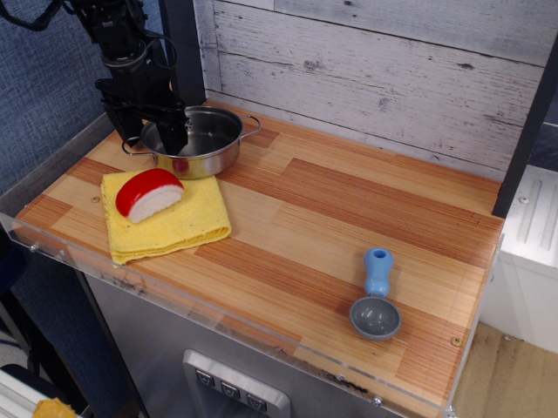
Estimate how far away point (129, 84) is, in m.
0.467
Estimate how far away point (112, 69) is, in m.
0.449
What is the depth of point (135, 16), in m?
0.425
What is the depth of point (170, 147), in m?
0.507
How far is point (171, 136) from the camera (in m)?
0.493
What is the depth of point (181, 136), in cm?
52.3
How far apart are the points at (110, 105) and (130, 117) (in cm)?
2.9
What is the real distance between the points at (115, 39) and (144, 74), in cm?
4.2
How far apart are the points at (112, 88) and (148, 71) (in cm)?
4.8
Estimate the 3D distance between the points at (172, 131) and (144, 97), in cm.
3.9
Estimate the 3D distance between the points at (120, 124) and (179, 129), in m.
0.071
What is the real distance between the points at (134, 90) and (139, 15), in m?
0.065
